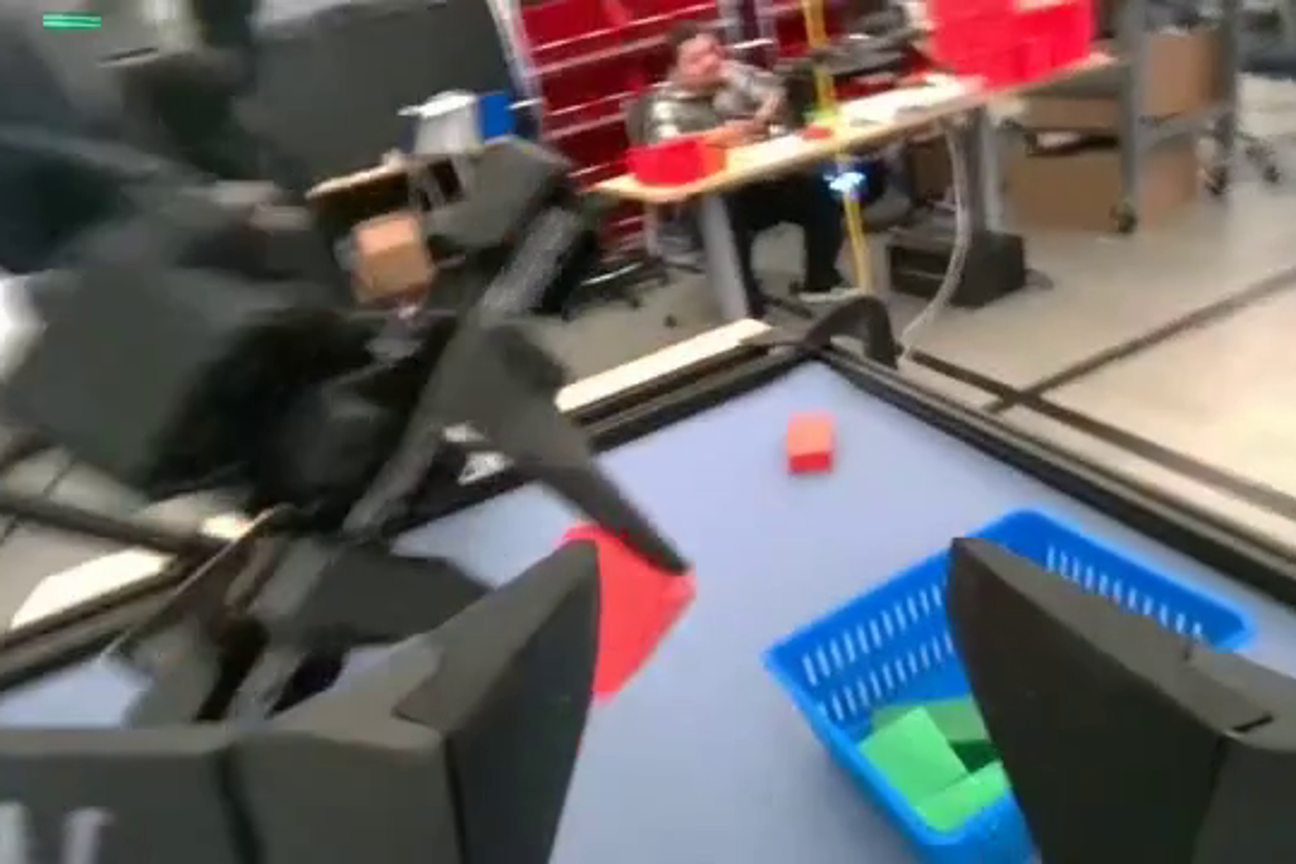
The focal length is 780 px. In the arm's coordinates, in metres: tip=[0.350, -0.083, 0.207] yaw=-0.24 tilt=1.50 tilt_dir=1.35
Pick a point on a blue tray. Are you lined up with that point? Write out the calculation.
Blue tray: pixel (891, 656)
Where the gripper would land if lowered vertically: below the picture
Error right in the picture ≈ 0.029 m
Error up in the picture ≈ 0.181 m
Picture right, in the arm's axes = (cos(yaw), sin(yaw)) = (cos(-0.24), sin(-0.24)) = (0.971, -0.238)
Picture up, in the arm's axes = (-sin(yaw), cos(yaw)) = (0.238, 0.971)
Move = error right × picture right + error up × picture up = 0.029 × (0.971, -0.238) + 0.181 × (0.238, 0.971) = (0.071, 0.169) m
Goal = tip + move = (0.350, -0.083) + (0.071, 0.169) = (0.421, 0.086) m
Distance to move = √(0.071² + 0.169²) = 0.183 m
Lined up (within 0.02 m)? 0.183 ≥ 0.02, so no
